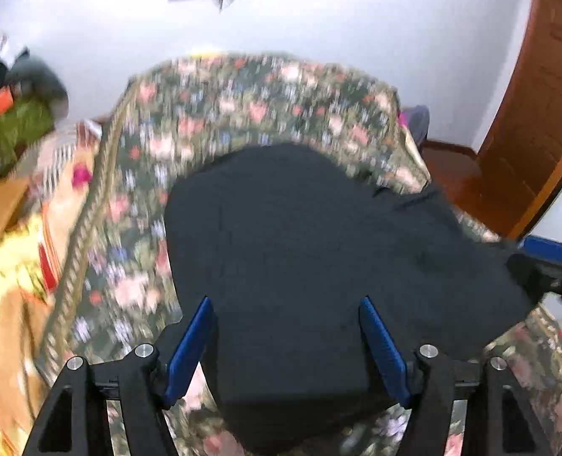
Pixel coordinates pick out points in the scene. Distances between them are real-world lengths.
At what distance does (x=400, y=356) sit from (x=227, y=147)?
0.340 m

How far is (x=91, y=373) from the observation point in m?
0.058

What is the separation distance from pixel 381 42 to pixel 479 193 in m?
1.159

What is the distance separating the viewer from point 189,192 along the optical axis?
0.204 metres

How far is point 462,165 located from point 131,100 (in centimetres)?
204.6

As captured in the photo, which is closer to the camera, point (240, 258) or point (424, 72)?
point (240, 258)

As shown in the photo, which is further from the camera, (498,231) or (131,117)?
(498,231)

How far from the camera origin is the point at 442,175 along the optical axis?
4.652 ft

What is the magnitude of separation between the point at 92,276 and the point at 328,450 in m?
0.345

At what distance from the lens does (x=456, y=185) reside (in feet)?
4.514

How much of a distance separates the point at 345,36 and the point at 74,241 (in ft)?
4.672

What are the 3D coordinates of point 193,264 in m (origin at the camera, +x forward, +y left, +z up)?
(0.159, 0.056, -0.023)

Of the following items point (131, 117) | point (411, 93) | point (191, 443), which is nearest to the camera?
point (191, 443)

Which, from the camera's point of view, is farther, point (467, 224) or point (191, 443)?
point (467, 224)

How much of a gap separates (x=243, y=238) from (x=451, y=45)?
1807mm

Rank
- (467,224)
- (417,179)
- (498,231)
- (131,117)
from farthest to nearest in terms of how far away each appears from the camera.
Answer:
(498,231), (417,179), (131,117), (467,224)

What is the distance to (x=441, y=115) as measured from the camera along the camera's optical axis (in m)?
1.464

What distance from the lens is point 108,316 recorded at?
24.7 cm

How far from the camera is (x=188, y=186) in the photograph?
21.0 cm

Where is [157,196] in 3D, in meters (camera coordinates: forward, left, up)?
(0.376, 0.195, 0.051)

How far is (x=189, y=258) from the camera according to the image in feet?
0.534

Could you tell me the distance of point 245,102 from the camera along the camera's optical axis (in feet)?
1.714

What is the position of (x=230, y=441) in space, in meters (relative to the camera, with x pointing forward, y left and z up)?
(0.136, 0.038, -0.152)
